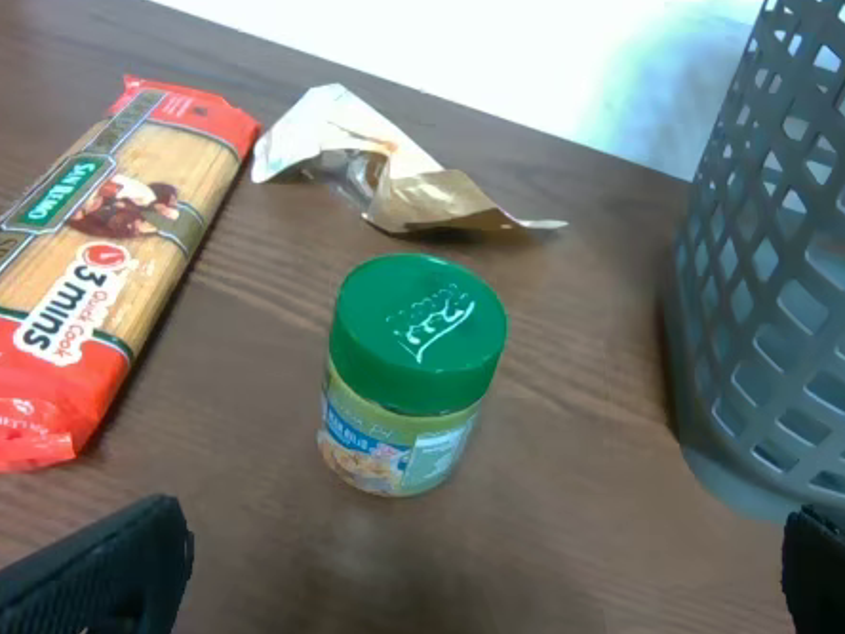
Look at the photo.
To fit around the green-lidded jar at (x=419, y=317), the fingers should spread 2 inches.
